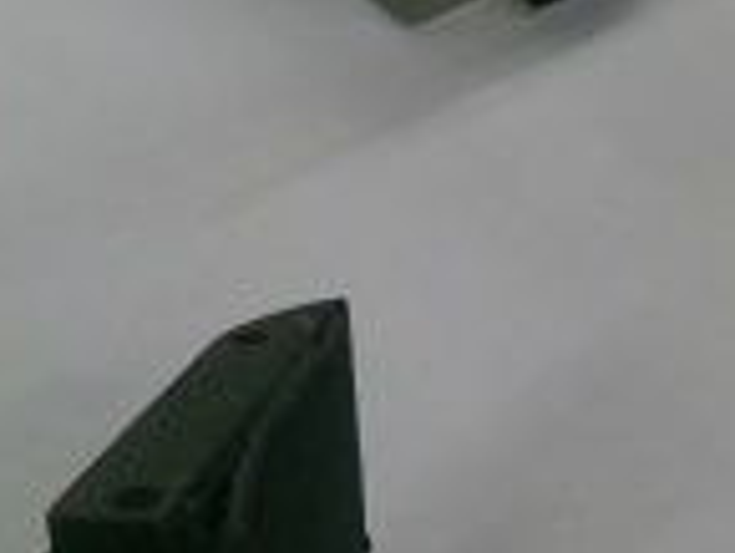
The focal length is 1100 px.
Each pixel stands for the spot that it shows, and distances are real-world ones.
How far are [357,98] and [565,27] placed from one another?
0.047 metres

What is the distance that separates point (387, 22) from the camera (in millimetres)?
203

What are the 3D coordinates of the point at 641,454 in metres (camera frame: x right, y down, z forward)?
(0.041, 0.026, 0.159)

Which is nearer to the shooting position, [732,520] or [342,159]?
[732,520]

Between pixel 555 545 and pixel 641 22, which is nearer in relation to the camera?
pixel 555 545

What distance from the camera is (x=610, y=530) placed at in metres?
0.151

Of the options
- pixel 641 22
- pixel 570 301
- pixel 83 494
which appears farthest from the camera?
pixel 641 22

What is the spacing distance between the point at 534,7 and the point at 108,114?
0.077 meters

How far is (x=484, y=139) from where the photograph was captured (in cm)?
19.1

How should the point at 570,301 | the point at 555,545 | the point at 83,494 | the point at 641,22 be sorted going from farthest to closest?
the point at 641,22, the point at 570,301, the point at 555,545, the point at 83,494

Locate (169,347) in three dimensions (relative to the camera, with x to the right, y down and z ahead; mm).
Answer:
(-26, 10, 159)

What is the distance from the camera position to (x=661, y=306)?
17.6 centimetres

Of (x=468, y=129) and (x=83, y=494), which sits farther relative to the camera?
(x=468, y=129)

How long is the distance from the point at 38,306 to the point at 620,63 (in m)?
0.112

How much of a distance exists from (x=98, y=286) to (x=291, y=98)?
47 mm

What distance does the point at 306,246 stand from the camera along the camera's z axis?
17.2 cm

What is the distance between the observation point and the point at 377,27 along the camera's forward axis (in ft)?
0.662

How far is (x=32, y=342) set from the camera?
0.157 metres

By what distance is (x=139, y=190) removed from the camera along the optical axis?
174 millimetres

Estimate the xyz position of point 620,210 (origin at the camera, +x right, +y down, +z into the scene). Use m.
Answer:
(0.043, -0.011, 0.186)

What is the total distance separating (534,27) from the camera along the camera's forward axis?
20.9 centimetres

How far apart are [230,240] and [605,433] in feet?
0.204

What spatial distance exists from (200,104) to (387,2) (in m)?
0.040
